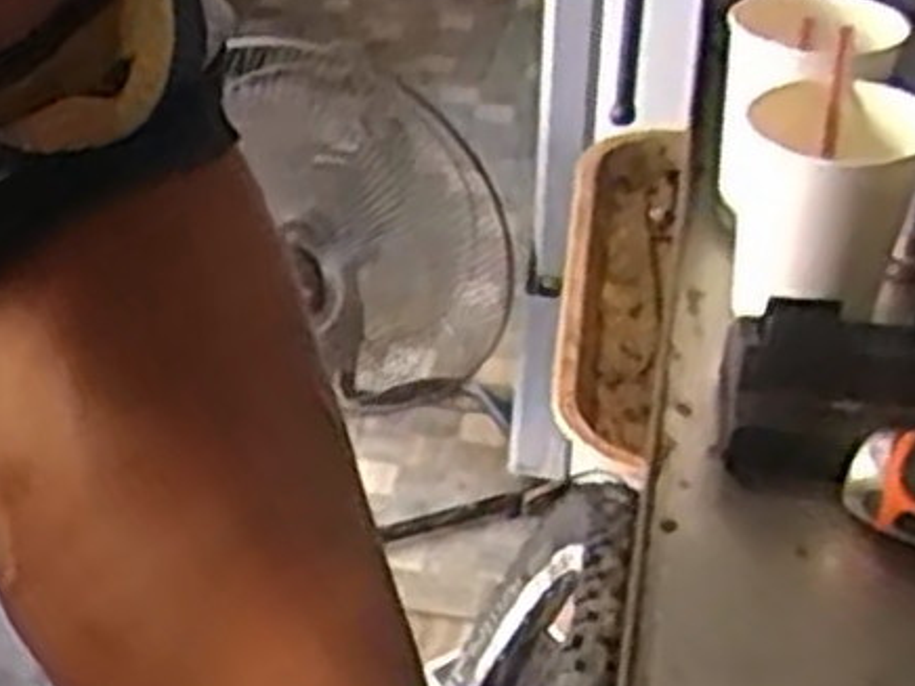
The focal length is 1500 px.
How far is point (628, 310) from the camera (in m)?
0.823
